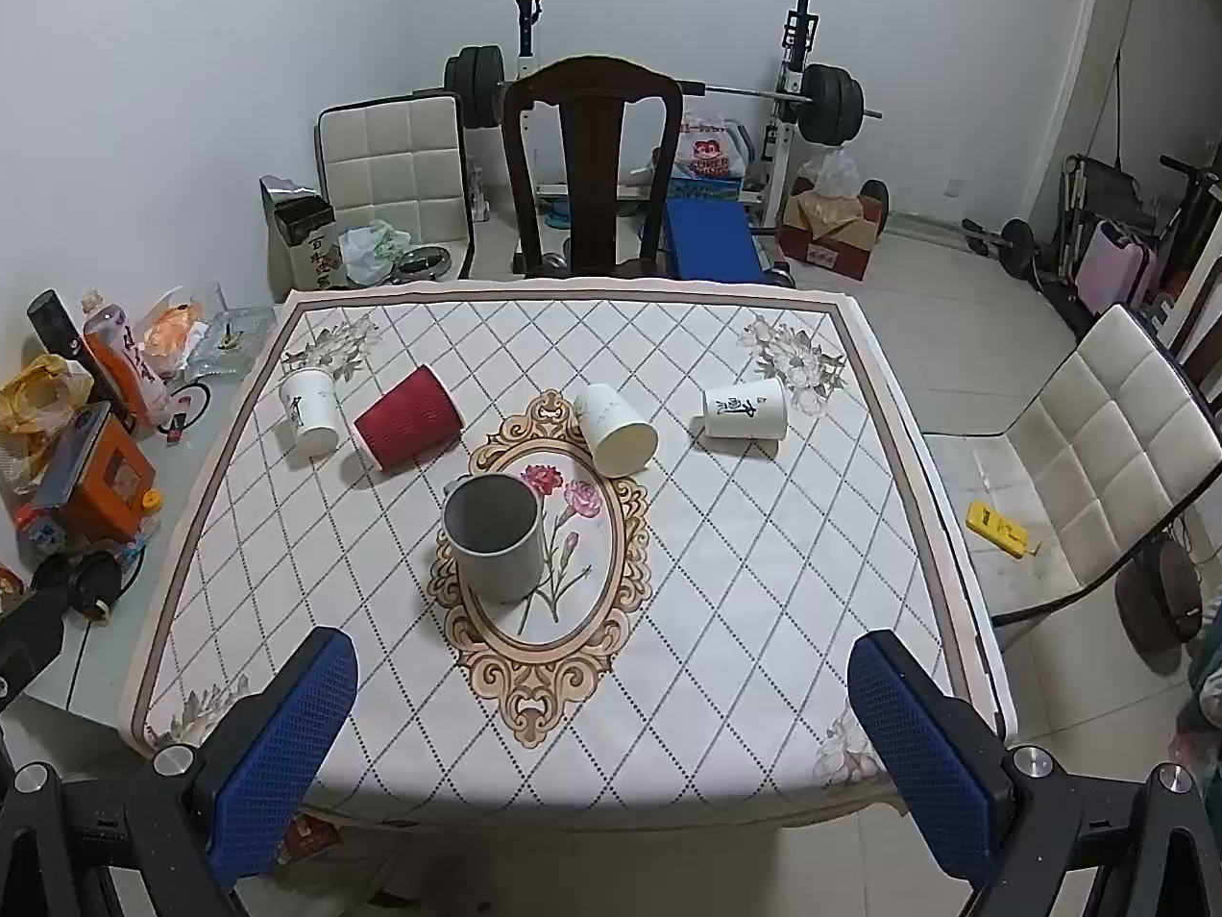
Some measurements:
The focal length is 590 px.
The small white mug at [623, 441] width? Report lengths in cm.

Looks like 6.3 centimetres.

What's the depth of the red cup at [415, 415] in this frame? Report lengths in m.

Close to 0.608 metres.

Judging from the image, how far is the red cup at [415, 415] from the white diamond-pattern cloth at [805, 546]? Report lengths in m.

About 0.433 metres, straight-line.

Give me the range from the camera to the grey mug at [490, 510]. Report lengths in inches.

Approximately 20.7 inches.

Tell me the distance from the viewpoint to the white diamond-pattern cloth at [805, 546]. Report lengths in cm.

Somewhere near 58.5 centimetres.

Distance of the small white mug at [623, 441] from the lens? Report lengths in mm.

The camera is 605 millimetres from the small white mug at [623, 441].

